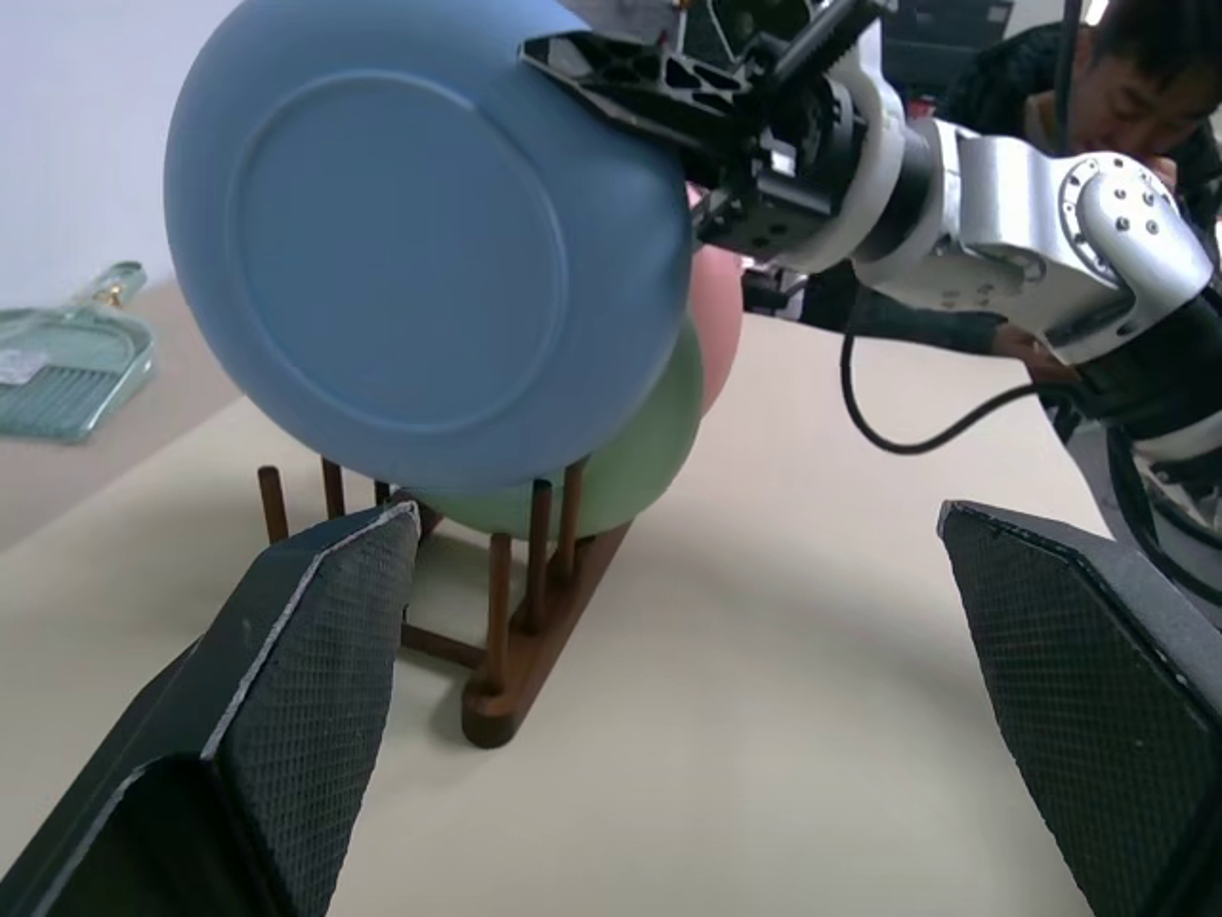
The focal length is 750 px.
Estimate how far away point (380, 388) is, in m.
0.245
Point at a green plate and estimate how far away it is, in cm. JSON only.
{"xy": [631, 472], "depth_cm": 33.5}
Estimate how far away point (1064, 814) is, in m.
0.073
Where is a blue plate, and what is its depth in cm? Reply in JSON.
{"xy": [434, 266], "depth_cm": 22.5}
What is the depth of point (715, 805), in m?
0.285
